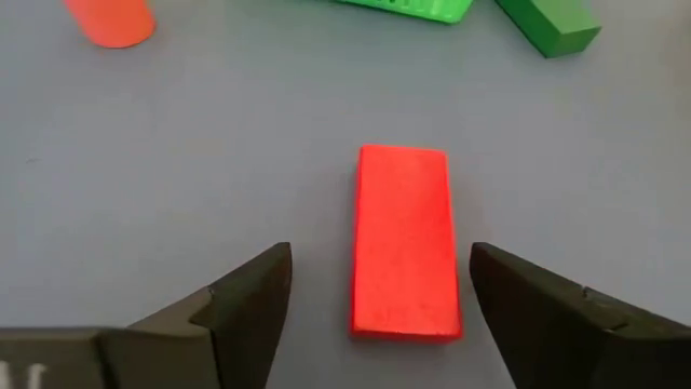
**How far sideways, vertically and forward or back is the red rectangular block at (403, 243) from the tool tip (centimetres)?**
Relative to the jaws and in their own frame, the red rectangular block at (403, 243) is 0.6 centimeters to the right, 0.8 centimeters up and 0.7 centimeters back.

